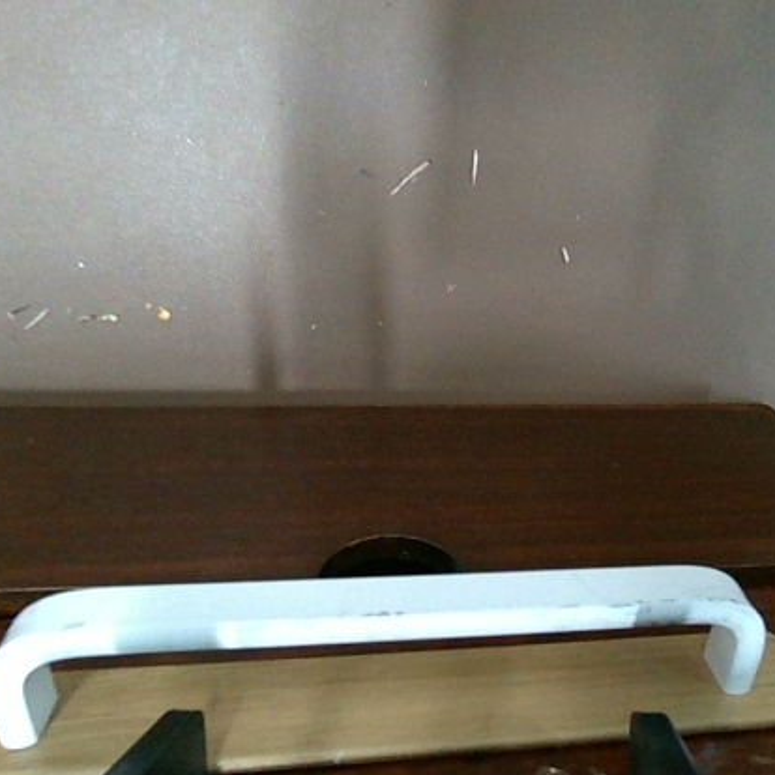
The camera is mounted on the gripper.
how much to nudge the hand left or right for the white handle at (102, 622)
left by 59 millimetres
